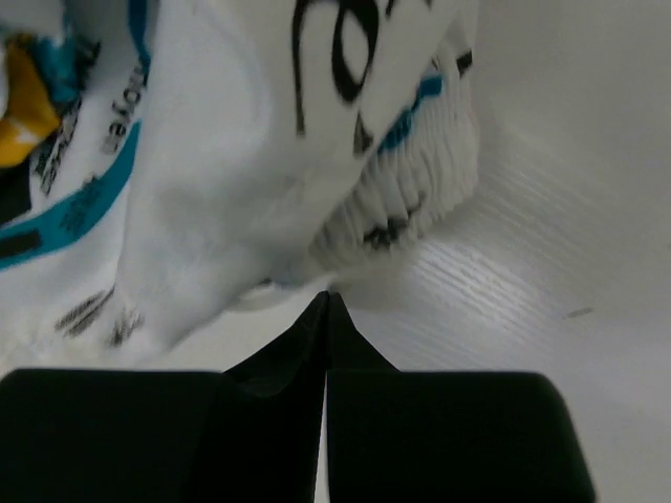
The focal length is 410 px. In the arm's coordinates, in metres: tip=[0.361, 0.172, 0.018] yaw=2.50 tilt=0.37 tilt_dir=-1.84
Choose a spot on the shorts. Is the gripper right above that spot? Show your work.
Shorts: at (262, 157)
Where the gripper would land: (331, 293)
Gap right in the picture ≈ -0.006 m
Gap up in the picture ≈ 0.064 m
Picture right, in the arm's axes = (cos(yaw), sin(yaw)) = (cos(2.50), sin(2.50)) = (-0.801, 0.598)
Picture up, in the arm's axes = (-sin(yaw), cos(yaw)) = (-0.598, -0.801)
Move = gap right × picture right + gap up × picture up = -0.006 × (-0.801, 0.598) + 0.064 × (-0.598, -0.801) = (-0.033, -0.055) m
New position = tip + move = (0.361, 0.172) + (-0.033, -0.055) = (0.328, 0.117) m
Length of the move = √((-0.033)² + (-0.055)²) = 0.064 m
Lined up (within 0.02 m)? 0.064 ≥ 0.02, so no
